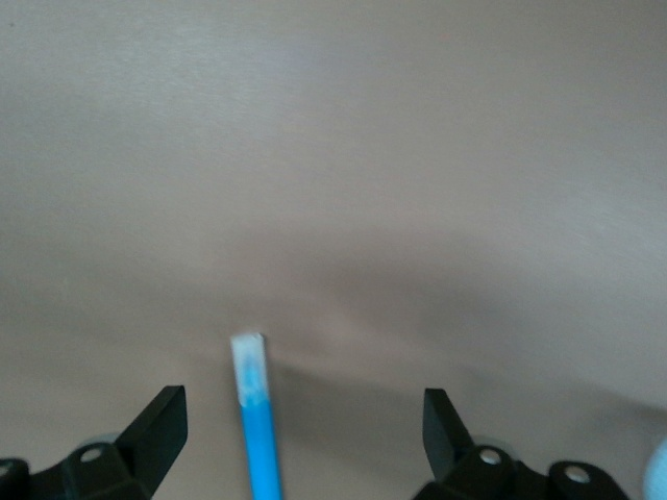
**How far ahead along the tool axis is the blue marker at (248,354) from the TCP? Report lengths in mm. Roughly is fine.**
47

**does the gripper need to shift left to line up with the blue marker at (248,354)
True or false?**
True

